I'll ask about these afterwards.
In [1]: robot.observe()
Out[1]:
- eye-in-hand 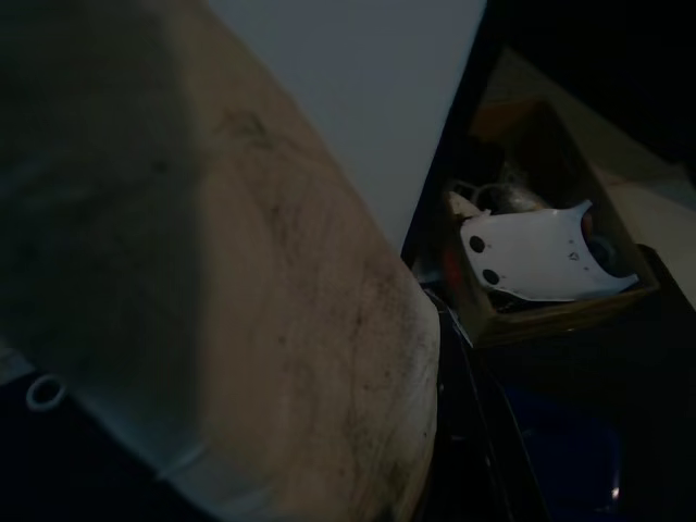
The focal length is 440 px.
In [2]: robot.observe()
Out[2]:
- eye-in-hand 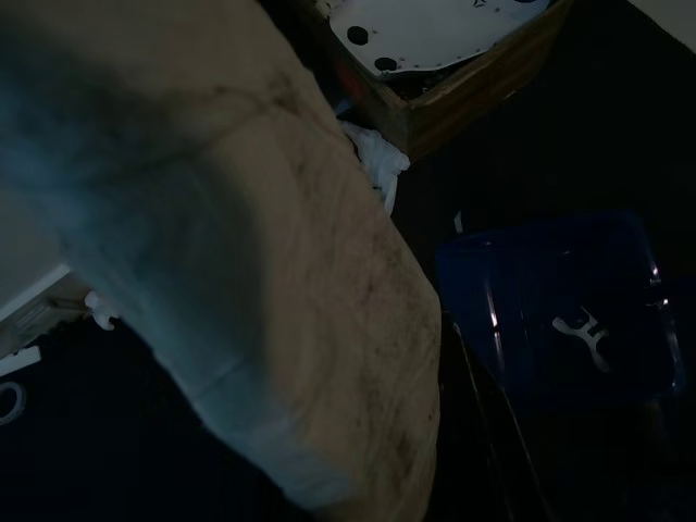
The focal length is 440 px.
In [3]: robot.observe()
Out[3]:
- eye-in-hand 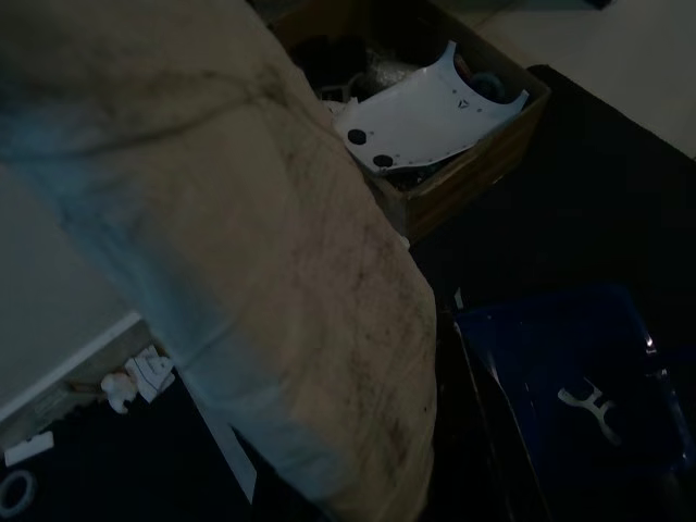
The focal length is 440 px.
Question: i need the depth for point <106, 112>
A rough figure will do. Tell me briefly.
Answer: Point <106, 112> is at a depth of 46 millimeters.

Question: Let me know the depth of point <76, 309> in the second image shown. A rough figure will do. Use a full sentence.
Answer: The z-distance from the camera to point <76, 309> in the second image shown is 653 millimeters.

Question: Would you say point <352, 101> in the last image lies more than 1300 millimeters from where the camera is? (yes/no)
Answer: no

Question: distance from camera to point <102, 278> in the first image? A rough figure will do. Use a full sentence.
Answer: The z-distance from the camera to point <102, 278> in the first image is 59 millimeters.

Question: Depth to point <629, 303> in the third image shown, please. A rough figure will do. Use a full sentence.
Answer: From where the picture was taken, point <629, 303> in the third image shown is about 532 millimeters away.

